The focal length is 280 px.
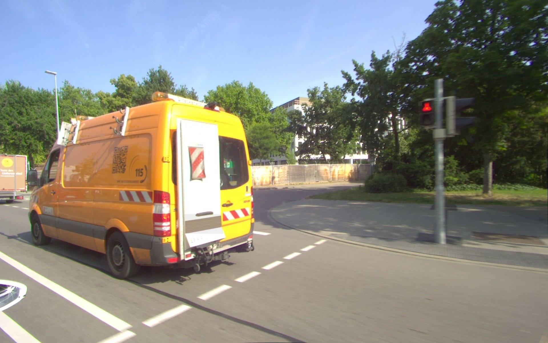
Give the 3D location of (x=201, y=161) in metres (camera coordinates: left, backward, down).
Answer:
(0.98, -3.79, -0.20)

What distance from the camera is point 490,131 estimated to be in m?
14.1

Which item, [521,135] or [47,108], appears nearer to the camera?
[521,135]

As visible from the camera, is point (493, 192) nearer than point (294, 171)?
Yes

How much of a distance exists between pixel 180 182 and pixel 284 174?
29.1 meters

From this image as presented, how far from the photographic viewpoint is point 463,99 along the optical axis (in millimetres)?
5714

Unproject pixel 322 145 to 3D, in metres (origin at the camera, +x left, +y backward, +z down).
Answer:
(-6.27, -36.47, -3.90)

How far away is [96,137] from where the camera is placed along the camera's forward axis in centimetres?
479

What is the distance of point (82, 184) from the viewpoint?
16.2 feet

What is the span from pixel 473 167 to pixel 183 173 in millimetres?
24595

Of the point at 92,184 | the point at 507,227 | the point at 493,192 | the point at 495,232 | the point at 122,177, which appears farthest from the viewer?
the point at 493,192

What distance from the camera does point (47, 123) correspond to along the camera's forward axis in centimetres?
4485

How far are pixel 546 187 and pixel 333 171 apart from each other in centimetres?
2082

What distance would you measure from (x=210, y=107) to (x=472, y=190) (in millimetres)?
18890

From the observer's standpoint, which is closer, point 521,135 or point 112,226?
point 112,226

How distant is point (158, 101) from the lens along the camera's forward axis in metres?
3.93

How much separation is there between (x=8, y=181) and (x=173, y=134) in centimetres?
2062

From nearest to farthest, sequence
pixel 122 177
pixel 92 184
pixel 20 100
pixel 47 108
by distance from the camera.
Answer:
pixel 122 177
pixel 92 184
pixel 20 100
pixel 47 108

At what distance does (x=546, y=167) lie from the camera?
1687cm

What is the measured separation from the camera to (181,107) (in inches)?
149

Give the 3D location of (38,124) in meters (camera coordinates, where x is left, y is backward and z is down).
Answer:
(36.44, -43.28, -7.72)

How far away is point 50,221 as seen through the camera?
5726 mm

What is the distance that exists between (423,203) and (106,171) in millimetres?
13835
